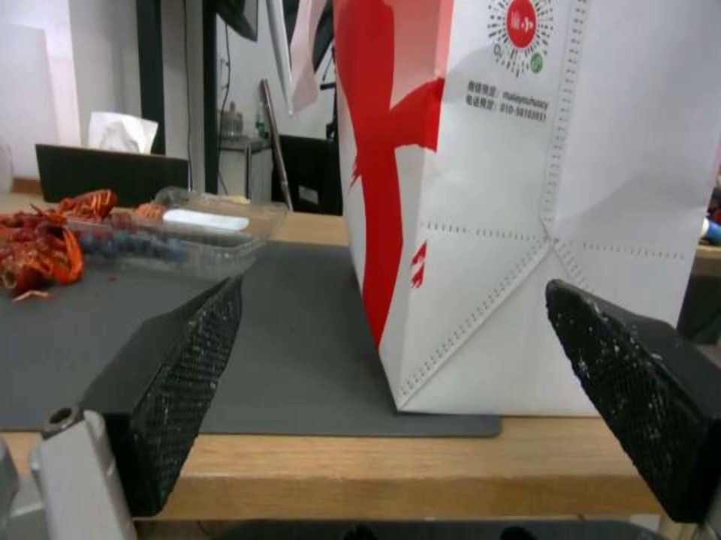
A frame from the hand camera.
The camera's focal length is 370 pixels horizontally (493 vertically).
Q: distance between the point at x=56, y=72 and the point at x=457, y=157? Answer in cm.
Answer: I'd say 83.5 centimeters.
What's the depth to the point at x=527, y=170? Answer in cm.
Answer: Its depth is about 21.9 centimeters.
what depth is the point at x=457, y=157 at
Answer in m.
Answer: About 0.210 meters from the camera.
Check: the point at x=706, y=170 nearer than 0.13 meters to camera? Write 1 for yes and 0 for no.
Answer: 0
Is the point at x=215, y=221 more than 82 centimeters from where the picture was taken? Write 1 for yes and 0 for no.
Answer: 0
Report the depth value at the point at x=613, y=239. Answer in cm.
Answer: About 23.1 centimeters.
